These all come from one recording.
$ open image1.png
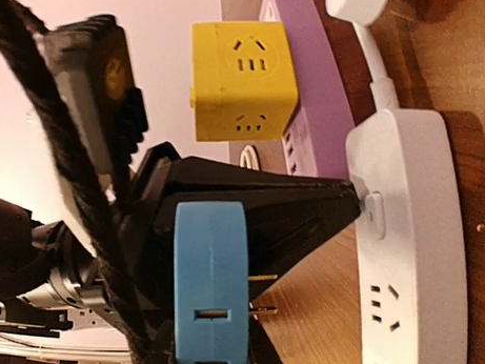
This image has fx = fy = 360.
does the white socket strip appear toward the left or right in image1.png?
Right
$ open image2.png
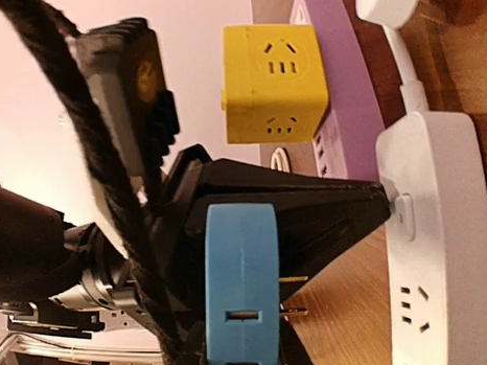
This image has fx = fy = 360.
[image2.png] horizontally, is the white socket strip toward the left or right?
Right
